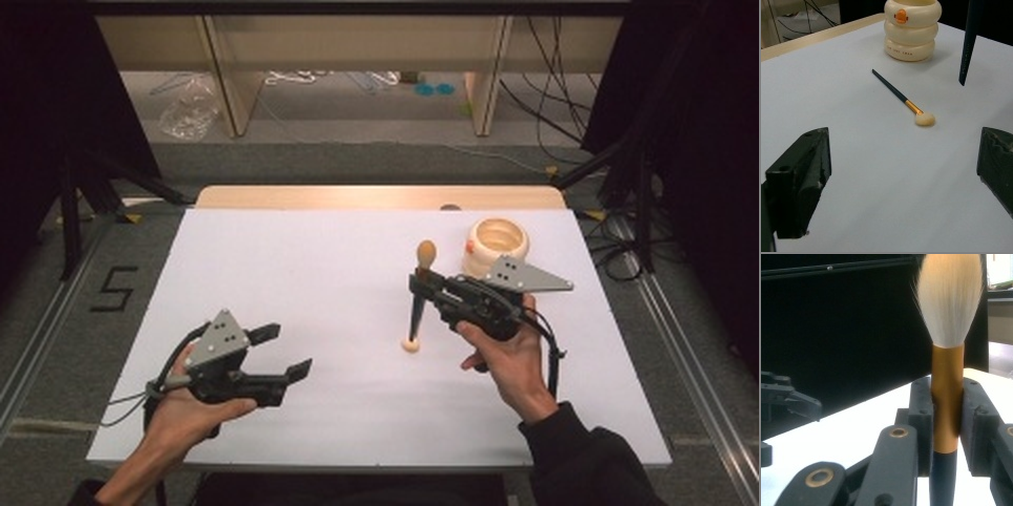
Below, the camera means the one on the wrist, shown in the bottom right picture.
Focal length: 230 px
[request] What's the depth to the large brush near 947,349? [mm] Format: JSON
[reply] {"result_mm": 84}
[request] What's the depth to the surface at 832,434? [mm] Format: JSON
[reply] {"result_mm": 468}
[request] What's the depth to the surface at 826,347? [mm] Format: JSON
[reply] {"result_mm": 1163}
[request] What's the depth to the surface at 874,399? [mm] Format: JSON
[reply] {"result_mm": 573}
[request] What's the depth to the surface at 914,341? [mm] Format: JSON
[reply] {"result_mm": 1435}
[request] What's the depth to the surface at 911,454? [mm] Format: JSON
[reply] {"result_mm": 60}
